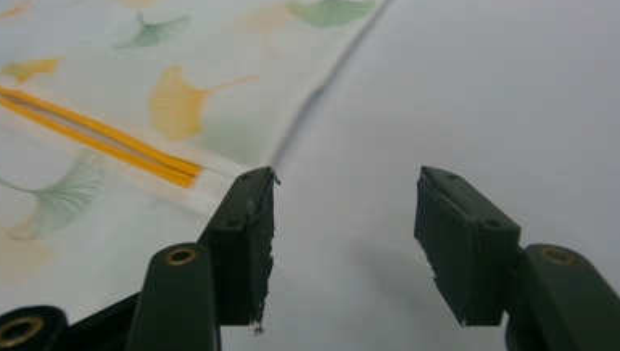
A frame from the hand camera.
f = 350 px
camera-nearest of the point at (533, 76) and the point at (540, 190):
the point at (540, 190)
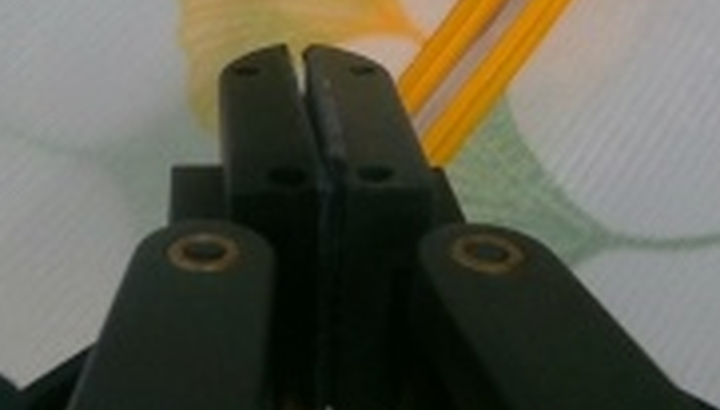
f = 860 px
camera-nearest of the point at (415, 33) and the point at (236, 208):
the point at (236, 208)
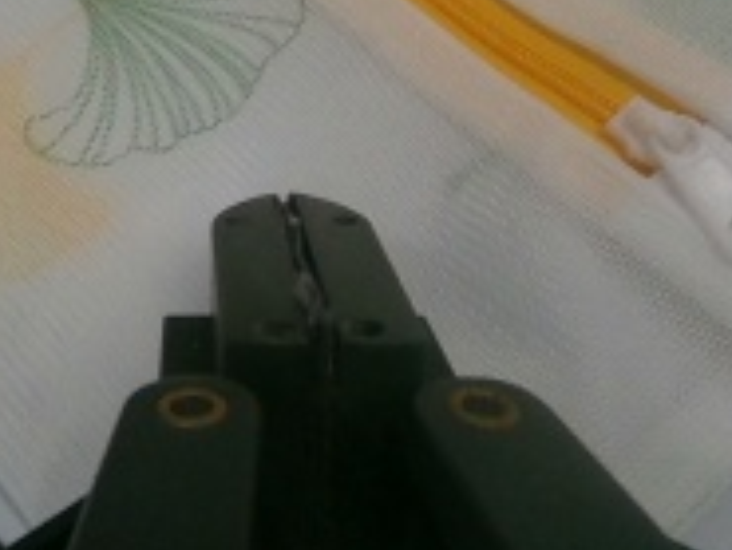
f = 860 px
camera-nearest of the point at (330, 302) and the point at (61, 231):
the point at (330, 302)
